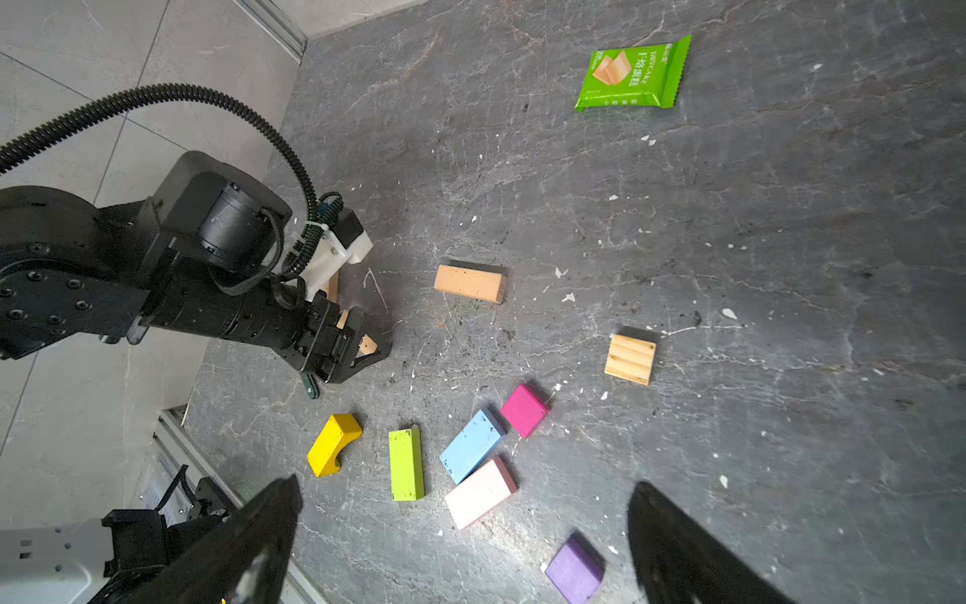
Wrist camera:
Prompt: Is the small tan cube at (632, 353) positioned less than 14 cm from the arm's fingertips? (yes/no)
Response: No

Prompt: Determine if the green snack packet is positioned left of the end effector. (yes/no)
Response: No

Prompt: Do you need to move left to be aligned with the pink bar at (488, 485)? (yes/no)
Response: No

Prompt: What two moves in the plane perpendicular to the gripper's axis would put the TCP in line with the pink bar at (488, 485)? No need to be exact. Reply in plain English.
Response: In the tool frame, pointing the fingers straight at the pink bar at (488, 485) calls for a shift of 2 cm right and 17 cm down.

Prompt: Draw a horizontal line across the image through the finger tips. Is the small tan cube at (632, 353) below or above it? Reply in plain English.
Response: The small tan cube at (632, 353) appears above the finger tips in the image.

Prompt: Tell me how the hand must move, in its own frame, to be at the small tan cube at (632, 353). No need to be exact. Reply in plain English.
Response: The TCP reaches the small tan cube at (632, 353) after a tool-frame translation of 13 cm right, 6 cm down and 14 cm forward.

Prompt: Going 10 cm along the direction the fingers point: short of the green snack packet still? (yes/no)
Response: Yes

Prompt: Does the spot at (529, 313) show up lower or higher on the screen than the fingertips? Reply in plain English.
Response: The spot at (529, 313) is higher in the picture.

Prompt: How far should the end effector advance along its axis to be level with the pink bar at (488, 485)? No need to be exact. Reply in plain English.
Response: The approach depth from the fingertips to the pink bar at (488, 485) is about 13 cm.

